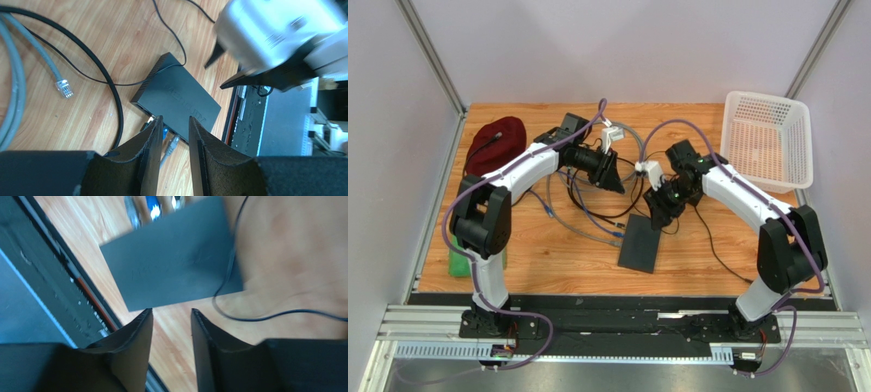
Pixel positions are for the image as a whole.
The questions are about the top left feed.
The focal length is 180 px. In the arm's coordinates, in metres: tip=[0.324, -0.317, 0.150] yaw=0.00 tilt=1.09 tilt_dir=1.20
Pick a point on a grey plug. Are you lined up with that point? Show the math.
Grey plug: at (173, 142)
Spot straight below the gripper: (124, 119)
Offset right in the image ≈ 0.081 m
Offset up in the image ≈ -0.038 m
Image right, in the arm's axes = (cos(yaw), sin(yaw)) = (cos(0.00), sin(0.00)) = (1.000, 0.000)
Image up, in the arm's axes = (-sin(yaw), cos(yaw)) = (0.000, 1.000)
Move = offset right * image right + offset up * image up = 0.081 * (1.000, 0.000) + (-0.038) * (0.000, 1.000) = (0.081, -0.038) m
Target = tip + move = (0.324, -0.317) + (0.081, -0.038) = (0.405, -0.355) m
Distance to move = sqrt(0.081^2 + (-0.038)^2) = 0.089 m
Lined up (within 0.02 m)? 0.089 >= 0.02, so no
